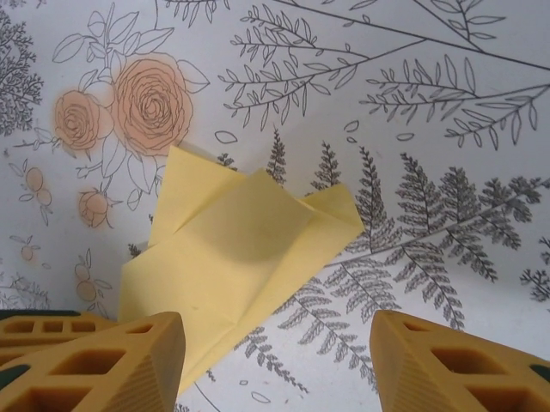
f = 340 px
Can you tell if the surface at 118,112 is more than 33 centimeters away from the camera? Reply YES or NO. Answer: NO
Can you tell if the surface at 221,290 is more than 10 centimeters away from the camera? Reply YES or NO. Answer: YES
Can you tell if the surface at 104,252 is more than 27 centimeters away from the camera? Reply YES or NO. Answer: NO
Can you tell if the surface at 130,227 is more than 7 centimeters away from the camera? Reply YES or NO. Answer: YES
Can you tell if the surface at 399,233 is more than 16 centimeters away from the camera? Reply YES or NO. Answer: NO
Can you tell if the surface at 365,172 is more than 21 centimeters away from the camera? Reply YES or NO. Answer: NO
